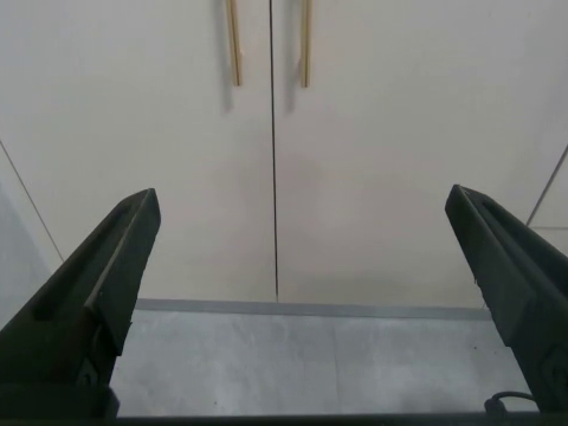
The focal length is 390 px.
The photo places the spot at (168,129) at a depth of 51.7 cm.
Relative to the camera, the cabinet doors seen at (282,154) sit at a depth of 53.9 cm.
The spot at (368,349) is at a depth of 81.1 cm.
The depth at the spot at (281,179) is 56.6 cm.
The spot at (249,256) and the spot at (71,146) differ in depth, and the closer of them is the spot at (71,146).
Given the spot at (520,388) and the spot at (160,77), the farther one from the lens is the spot at (520,388).
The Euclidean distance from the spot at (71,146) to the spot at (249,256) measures 32.2 cm.
